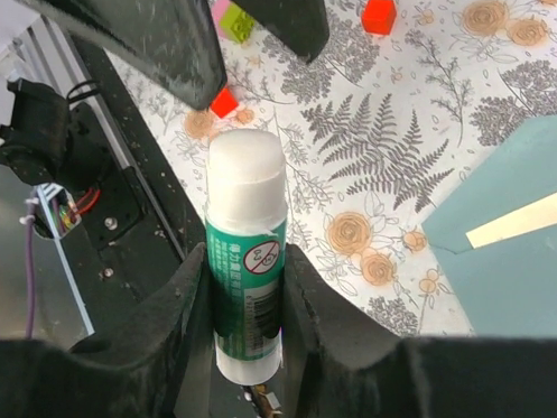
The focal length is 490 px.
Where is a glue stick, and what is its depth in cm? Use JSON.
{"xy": [247, 209], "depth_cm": 10.5}
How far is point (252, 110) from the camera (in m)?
0.522
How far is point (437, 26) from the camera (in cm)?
46.4
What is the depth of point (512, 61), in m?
0.424
